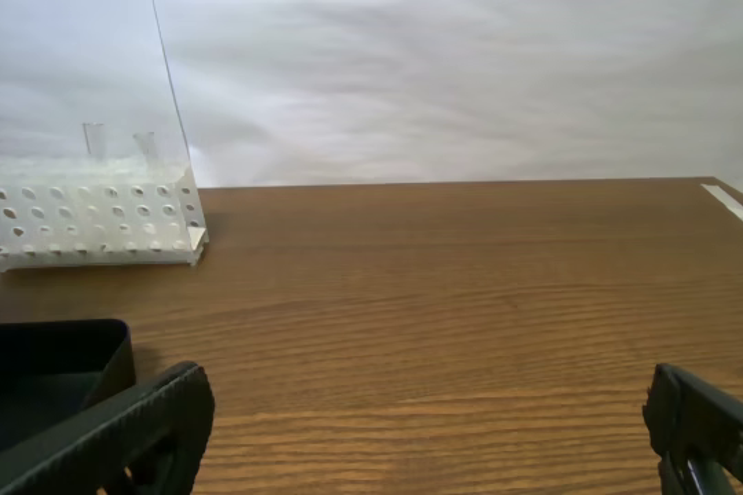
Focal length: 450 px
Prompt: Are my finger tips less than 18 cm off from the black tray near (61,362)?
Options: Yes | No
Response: No

